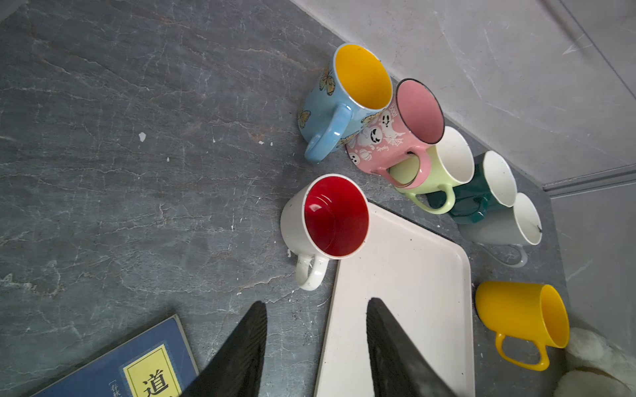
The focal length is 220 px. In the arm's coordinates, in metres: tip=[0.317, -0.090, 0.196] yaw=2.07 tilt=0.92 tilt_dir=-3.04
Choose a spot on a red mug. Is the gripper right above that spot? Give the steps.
Red mug: at (330, 220)
Spot straight below the gripper: (245, 292)
Offset right in the image ≈ 0.101 m
Offset up in the image ≈ 0.084 m
Image right, in the arm's axes = (cos(yaw), sin(yaw)) = (cos(2.07), sin(2.07)) = (-0.479, 0.878)
Image up, in the arm's axes = (-sin(yaw), cos(yaw)) = (-0.878, -0.479)
Move = offset right × image right + offset up × image up = 0.101 × (-0.479, 0.878) + 0.084 × (-0.878, -0.479) = (-0.122, 0.048) m
Goal = tip + move = (0.317, -0.090) + (-0.122, 0.048) = (0.195, -0.042) m
Length of the move = √((-0.122)² + 0.048²) = 0.131 m
Lined up (within 0.02 m)? 0.131 ≥ 0.02, so no
